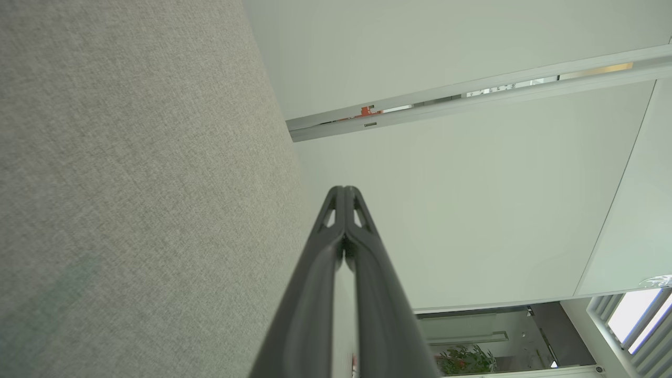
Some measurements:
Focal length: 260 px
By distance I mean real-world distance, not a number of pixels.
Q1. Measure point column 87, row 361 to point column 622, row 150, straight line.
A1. 1130 mm

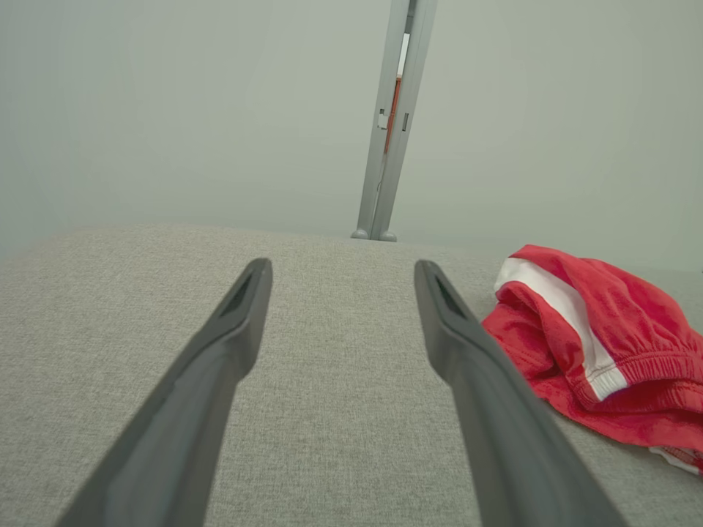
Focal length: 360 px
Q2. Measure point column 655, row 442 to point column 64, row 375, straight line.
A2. 387 mm

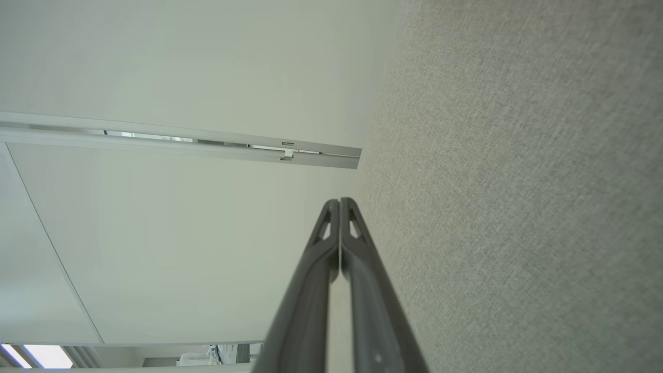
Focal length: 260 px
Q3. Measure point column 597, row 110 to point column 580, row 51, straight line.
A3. 31 mm

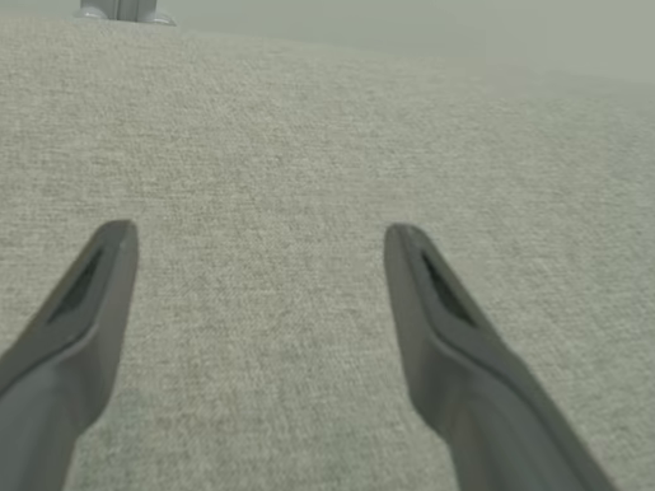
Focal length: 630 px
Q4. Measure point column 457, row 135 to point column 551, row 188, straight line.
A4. 43 mm

